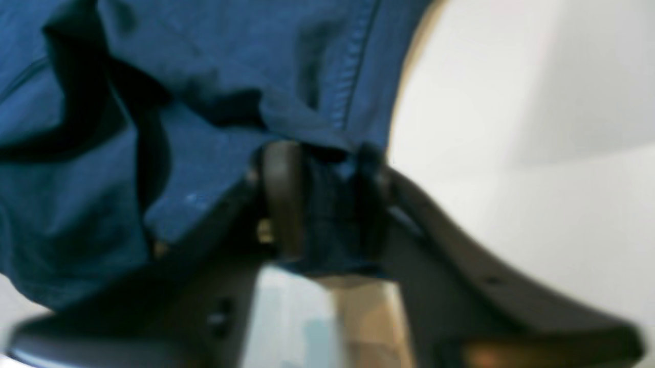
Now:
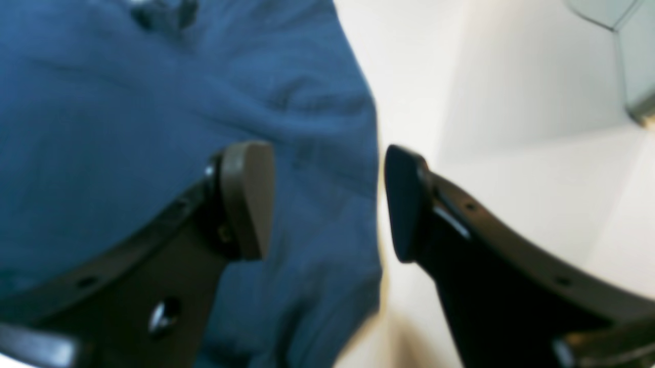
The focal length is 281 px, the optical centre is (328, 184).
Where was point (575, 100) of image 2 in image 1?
out of view
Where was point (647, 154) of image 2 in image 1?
out of view
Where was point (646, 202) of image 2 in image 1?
out of view
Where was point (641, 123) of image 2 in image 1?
out of view
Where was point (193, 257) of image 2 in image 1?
on the gripper
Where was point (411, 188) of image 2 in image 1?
on the gripper
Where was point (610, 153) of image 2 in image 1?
out of view
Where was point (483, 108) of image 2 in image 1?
[639, 33]
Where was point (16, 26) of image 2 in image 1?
out of view
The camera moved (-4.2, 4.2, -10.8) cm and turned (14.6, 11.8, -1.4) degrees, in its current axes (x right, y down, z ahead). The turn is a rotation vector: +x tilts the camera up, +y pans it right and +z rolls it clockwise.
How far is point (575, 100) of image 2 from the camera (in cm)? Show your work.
Same point in image 1: out of view, so can't triangulate
Depth ≈ 24.7 cm
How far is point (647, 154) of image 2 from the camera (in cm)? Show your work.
Same point in image 1: out of view, so can't triangulate
Depth ≈ 23.2 cm
